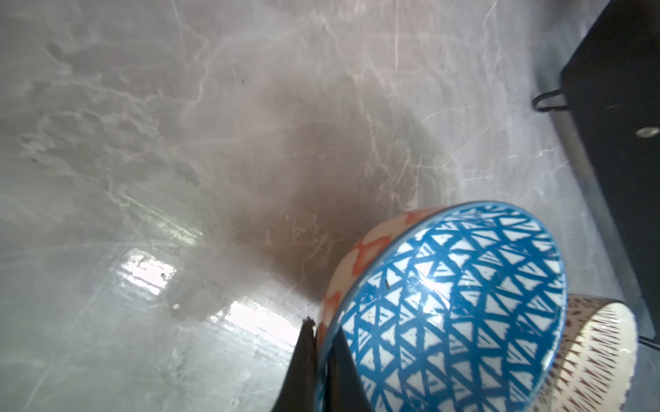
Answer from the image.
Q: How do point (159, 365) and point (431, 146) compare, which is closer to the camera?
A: point (159, 365)
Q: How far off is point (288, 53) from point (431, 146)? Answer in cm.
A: about 11.3 cm
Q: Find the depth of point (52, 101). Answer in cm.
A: about 9.7 cm
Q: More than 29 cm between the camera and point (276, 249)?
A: nope
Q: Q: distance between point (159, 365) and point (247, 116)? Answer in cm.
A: about 13.0 cm
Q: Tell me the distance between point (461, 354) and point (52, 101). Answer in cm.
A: about 22.8 cm
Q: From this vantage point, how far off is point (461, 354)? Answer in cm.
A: about 13.0 cm
